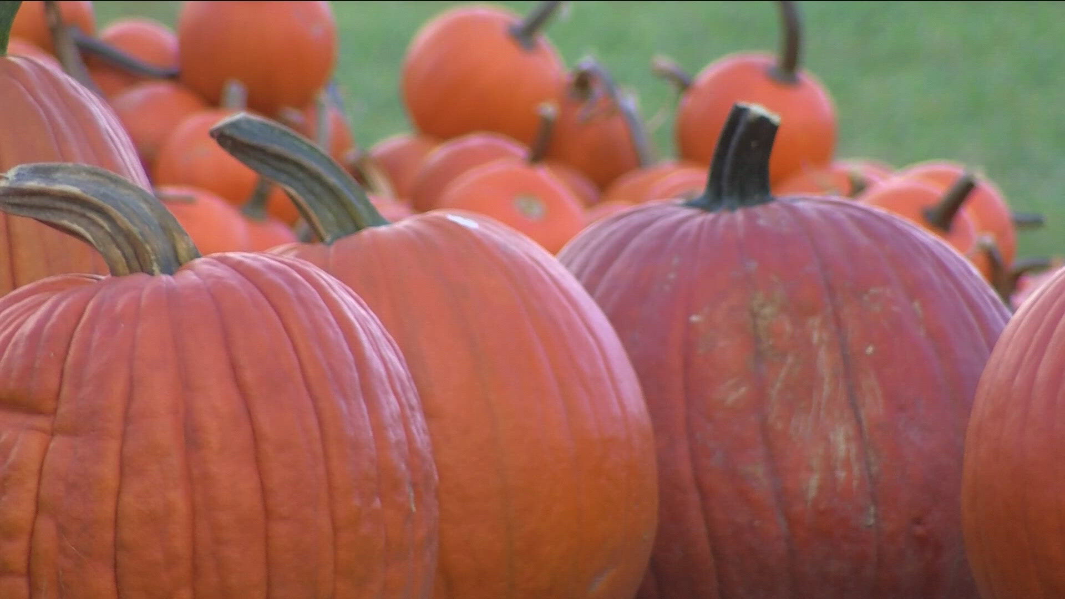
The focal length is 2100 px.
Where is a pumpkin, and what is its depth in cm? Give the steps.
Location: (797, 381)
Opposite edges: (724, 130), (878, 595)
Size in the image = sqrt((878 - 724)**2 + (595 - 130)**2) = 490 px
Real size ~ 34.2 cm
Depth = focal length * real size / size in the image = 2100 * 34.2 / 490 = 146.6 cm
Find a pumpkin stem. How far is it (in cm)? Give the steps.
Location: (300, 174)
Opposite edges: (226, 118), (379, 225)
Size in the image = sqrt((379 - 226)**2 + (225 - 118)**2) = 187 px
Real size ~ 12.1 cm
Depth = focal length * real size / size in the image = 2100 * 12.1 / 187 = 135.9 cm
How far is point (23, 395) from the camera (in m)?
1.127
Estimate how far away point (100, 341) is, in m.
1.139
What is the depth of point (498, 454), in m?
1.319
